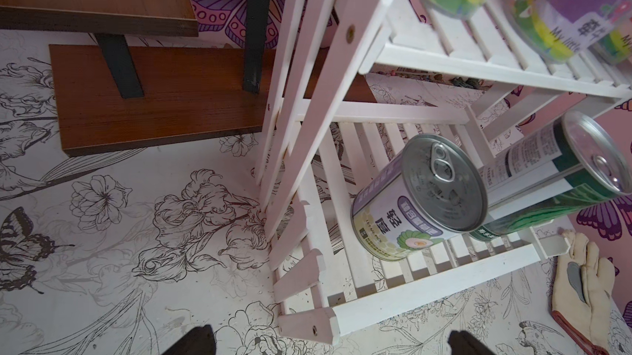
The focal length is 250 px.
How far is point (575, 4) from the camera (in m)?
0.129
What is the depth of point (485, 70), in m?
0.133
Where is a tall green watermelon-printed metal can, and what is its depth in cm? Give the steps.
Location: (564, 169)
Edge pixels: (528, 136), (555, 217)
Apparent size = √((555 - 528)² + (217 - 136)²) = 85 px
Physical size ≈ 7.0 cm
Depth = focal length · physical size / apparent size = 250 · 7.0 / 85 = 20.6 cm
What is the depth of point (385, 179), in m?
0.187
